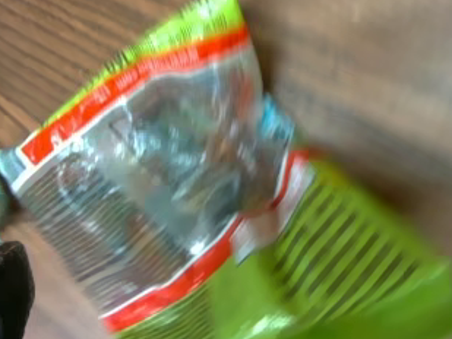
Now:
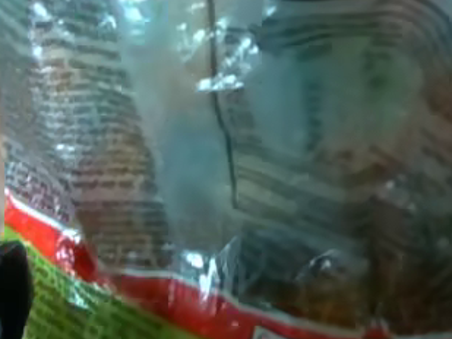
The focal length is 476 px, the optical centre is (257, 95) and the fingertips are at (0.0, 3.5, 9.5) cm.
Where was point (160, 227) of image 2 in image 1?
[171, 240]
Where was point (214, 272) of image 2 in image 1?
[206, 236]
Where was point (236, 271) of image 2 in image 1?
[212, 224]
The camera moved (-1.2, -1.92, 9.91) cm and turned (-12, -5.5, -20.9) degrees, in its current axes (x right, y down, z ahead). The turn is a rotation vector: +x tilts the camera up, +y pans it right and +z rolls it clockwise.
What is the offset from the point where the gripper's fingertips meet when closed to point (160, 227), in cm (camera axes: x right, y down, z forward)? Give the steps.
Match in image 1: (171, 240)
Lens distortion: small
With the camera's turn undone = (171, 240) rotated by (12, 5.5, 20.9) degrees = (193, 107)
Parallax in y = 107 - 227 = -120 px
Pixels from centre = 107 - 95 = 12 px
Depth = (focal length * move down - pixels from centre * move ahead) / parallax = (476 * (-1.92) - 12 * 9.91) / (-120) = (-913.92 - 118.92) / (-120) = -1032.84 / (-120) = 8.6 cm
Right of the camera = (x - centre x) * depth / focal length = (160 - 257) * 8.6 / 476 = -1.8 cm
Down from the camera = (y - centre y) * depth / focal length = (227 - 95) * 8.6 / 476 = 2.4 cm
Offset = (right, down, depth) - fingertips = (-1.8, 2.4, 8.6) - (0.0, 3.5, 9.5) = (-1.8, -1.1, -0.9) cm
Would closing now pinch that exact spot? maybe
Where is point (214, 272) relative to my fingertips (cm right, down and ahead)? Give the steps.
Match in image 1: (206, 236)
Lens distortion: small
With the camera's turn undone = (206, 236) rotated by (12, 5.5, 20.9) degrees = (225, 116)
Parallax in y = 116 - 272 = -156 px
Pixels from centre = 116 - 95 = 21 px
Depth = (focal length * move down - pixels from centre * move ahead) / parallax = (476 * (-1.92) - 21 * 9.91) / (-156) = (-913.92 - 208.11) / (-156) = -1122.03 / (-156) = 7.2 cm
Right of the camera = (x - centre x) * depth / focal length = (214 - 257) * 7.2 / 476 = -0.7 cm
Down from the camera = (y - centre y) * depth / focal length = (272 - 95) * 7.2 / 476 = 2.7 cm
Offset = (right, down, depth) - fingertips = (-0.7, 2.7, 7.2) - (0.0, 3.5, 9.5) = (-0.7, -0.8, -2.3) cm
Would closing now pinch that exact spot? maybe
